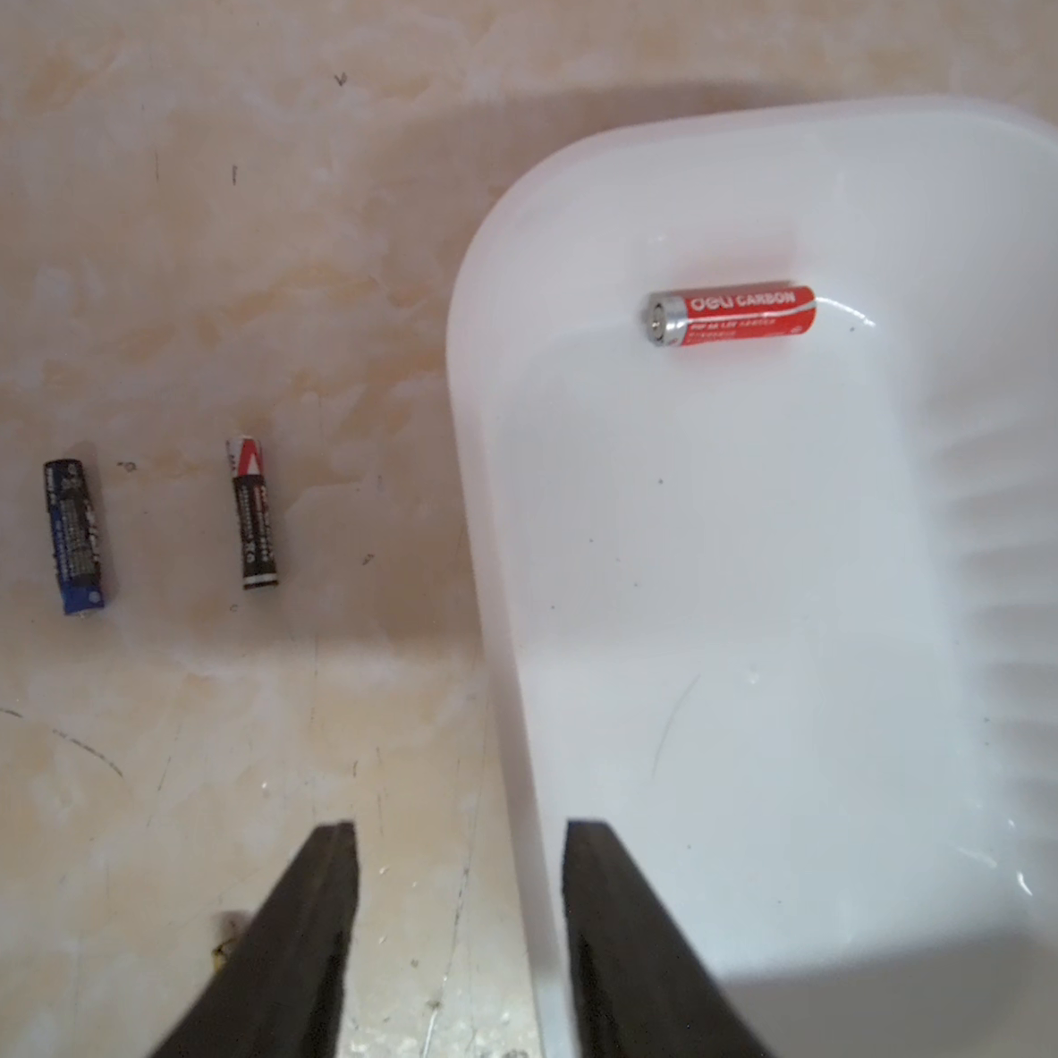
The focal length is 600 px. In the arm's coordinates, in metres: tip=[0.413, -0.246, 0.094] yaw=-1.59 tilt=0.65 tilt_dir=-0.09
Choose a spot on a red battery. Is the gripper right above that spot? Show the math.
Red battery: at (760, 310)
Spot straight below the gripper: (440, 751)
Gap right in the picture ≈ 0.096 m
Gap up in the picture ≈ 0.123 m
Picture right, in the arm's axes = (cos(yaw), sin(yaw)) = (cos(-1.59), sin(-1.59)) = (-0.019, -1.000)
Picture up, in the arm's axes = (-sin(yaw), cos(yaw)) = (1.000, -0.019)
Move = gap right × picture right + gap up × picture up = 0.096 × (-0.019, -1.000) + 0.123 × (1.000, -0.019) = (0.121, -0.098) m
New position = tip + move = (0.413, -0.246) + (0.121, -0.098) = (0.534, -0.344) m
Length of the move = √(0.121² + (-0.098)²) = 0.156 m
Lined up (within 0.02 m)? 0.156 ≥ 0.02, so no
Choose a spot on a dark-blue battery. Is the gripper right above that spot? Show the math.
Dark-blue battery: at (63, 474)
Spot straight below the gripper: (440, 751)
Gap right in the picture ≈ -0.111 m
Gap up in the picture ≈ 0.075 m
Picture right, in the arm's axes = (cos(yaw), sin(yaw)) = (cos(-1.59), sin(-1.59)) = (-0.019, -1.000)
Picture up, in the arm's axes = (-sin(yaw), cos(yaw)) = (1.000, -0.019)
Move = gap right × picture right + gap up × picture up = -0.111 × (-0.019, -1.000) + 0.075 × (1.000, -0.019) = (0.077, 0.110) m
New position = tip + move = (0.413, -0.246) + (0.077, 0.110) = (0.490, -0.136) m
Length of the move = √(0.077² + 0.110²) = 0.134 m
Lined up (within 0.02 m)? 0.134 ≥ 0.02, so no
